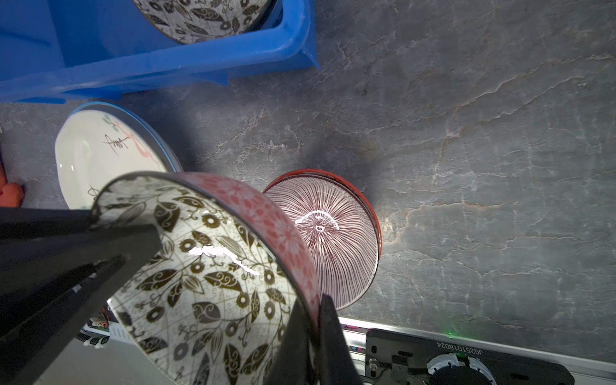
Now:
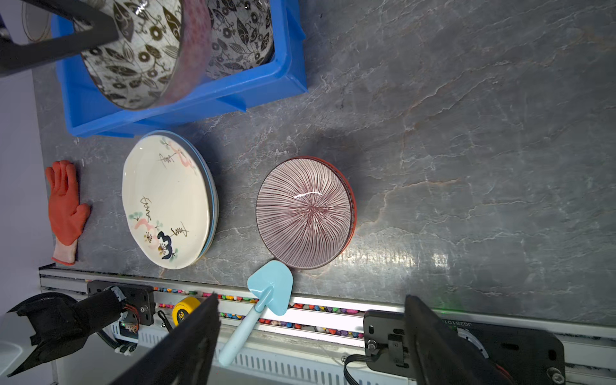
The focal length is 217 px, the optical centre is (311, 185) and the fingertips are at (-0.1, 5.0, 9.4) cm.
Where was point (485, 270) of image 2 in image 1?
[510, 304]
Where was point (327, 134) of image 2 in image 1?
[340, 129]
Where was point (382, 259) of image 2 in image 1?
[394, 281]
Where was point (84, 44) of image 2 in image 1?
out of view
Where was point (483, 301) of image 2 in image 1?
[500, 332]
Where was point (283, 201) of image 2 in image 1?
[285, 216]
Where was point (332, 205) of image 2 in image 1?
[344, 226]
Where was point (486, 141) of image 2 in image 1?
[548, 162]
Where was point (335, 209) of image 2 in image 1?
[347, 231]
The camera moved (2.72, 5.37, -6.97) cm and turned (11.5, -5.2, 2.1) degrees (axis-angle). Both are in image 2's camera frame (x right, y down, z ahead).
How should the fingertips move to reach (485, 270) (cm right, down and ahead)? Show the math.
Same point in image 1: (510, 304)
Lens distortion: small
Without the rotation = (510, 304) rotated by (-11.5, 5.2, -2.1) degrees = (593, 376)
Disparity in x = 593 - 485 = 108 px
Pixels from centre = 593 - 311 = 282 px
Depth = (focal length * move right - pixels from centre * move ahead) / disparity = (217 * 2.72 - 282 * (-6.97)) / 108 = (590.24 - (-1965.54)) / 108 = 2555.78 / 108 = 23.7 cm
Right of the camera: about 19.0 cm
Down from the camera: about 8.8 cm
From the fingertips = (right, down, depth) - fingertips = (19.0, 8.8, 23.7) - (-0.1, 5.0, 9.4) = (19.1, 3.8, 14.3) cm
Is that point where the fingertips would close? no
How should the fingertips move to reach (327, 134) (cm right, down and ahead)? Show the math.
Same point in image 1: (340, 129)
Lens distortion: small
Without the rotation = (340, 129) rotated by (-11.5, 5.2, -2.1) degrees = (358, 172)
Disparity in y = 172 - 134 = 38 px
Pixels from centre = 172 - 185 = -13 px
Depth = (focal length * move down - pixels from centre * move ahead) / disparity = (217 * 5.37 - (-13) * (-6.97)) / 38 = (1165.29 - 90.61) / 38 = 1074.68 / 38 = 28.3 cm
Right of the camera: about 2.1 cm
Down from the camera: about -6.3 cm
From the fingertips = (right, down, depth) - fingertips = (2.1, -6.3, 28.3) - (-0.1, 5.0, 9.4) = (2.2, -11.3, 18.9) cm
Is that point where the fingertips would close? no
